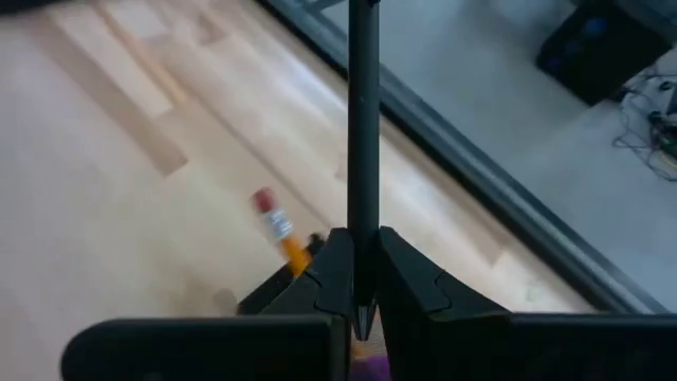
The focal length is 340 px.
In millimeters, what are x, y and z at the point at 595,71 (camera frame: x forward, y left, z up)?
(2273, -1724, 790)

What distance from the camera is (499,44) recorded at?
240.1cm

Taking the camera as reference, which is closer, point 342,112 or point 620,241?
point 342,112

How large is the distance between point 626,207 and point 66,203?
8.675 ft

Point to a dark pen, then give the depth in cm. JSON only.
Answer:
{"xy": [363, 127], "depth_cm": 10.8}

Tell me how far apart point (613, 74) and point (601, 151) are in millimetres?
511

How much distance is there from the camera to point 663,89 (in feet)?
9.329

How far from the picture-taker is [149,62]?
313 millimetres

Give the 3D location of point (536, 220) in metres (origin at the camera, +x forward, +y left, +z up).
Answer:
(0.360, -0.210, -0.033)

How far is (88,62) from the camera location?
295 millimetres

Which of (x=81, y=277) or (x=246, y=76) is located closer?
(x=81, y=277)

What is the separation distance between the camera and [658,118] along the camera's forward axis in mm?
2557

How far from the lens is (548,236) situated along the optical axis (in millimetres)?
353

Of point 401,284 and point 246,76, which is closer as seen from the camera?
point 401,284

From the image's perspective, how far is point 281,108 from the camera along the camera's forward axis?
0.336 meters

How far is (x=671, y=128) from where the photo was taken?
2.562 meters

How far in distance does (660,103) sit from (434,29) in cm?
207.2

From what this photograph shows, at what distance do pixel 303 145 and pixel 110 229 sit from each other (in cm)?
16.8
